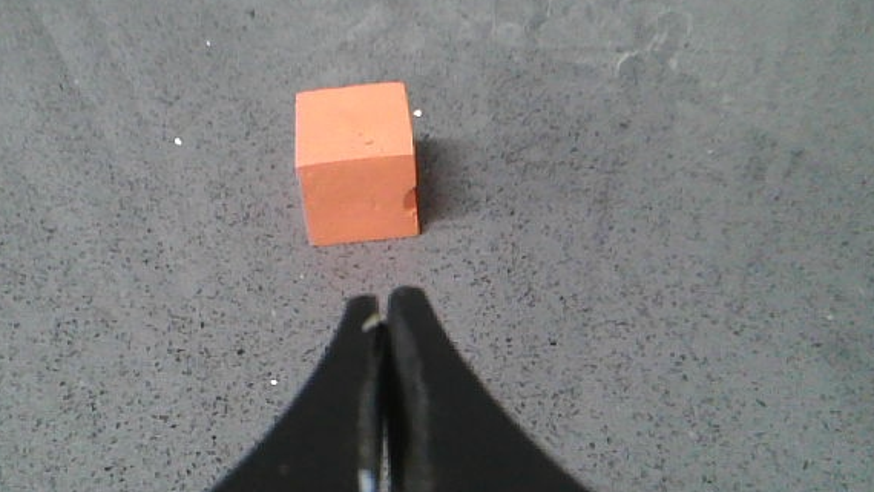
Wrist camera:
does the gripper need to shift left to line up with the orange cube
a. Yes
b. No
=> a.
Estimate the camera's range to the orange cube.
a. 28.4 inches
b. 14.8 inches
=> b.
